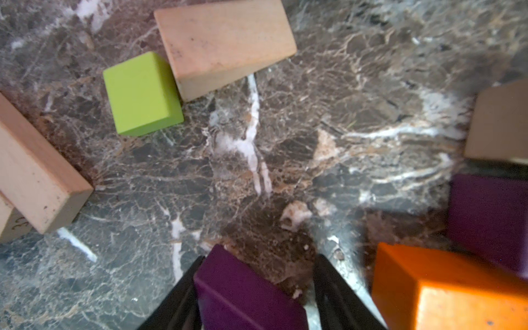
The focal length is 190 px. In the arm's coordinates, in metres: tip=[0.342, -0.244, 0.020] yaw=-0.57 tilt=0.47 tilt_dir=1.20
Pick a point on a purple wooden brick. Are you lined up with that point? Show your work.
Purple wooden brick: pixel (479, 230)
Spot straight below the gripper: (260, 259)
Error right in the picture: about 0.089 m
Error up in the picture: about 0.024 m
Picture right, in the arm's axes = (cos(yaw), sin(yaw)) = (cos(-0.57), sin(-0.57)) = (0.842, -0.540)
Picture up, in the arm's axes = (-sin(yaw), cos(yaw)) = (0.540, 0.842)
Move = error right * picture right + error up * picture up = 0.089 * (0.842, -0.540) + 0.024 * (0.540, 0.842) = (0.088, -0.028) m
Goal = tip + move = (0.342, -0.244) + (0.088, -0.028) = (0.430, -0.272) m
Distance to move = sqrt(0.088^2 + (-0.028)^2) = 0.092 m
Lined up (within 0.02 m)? 0.092 >= 0.02, so no
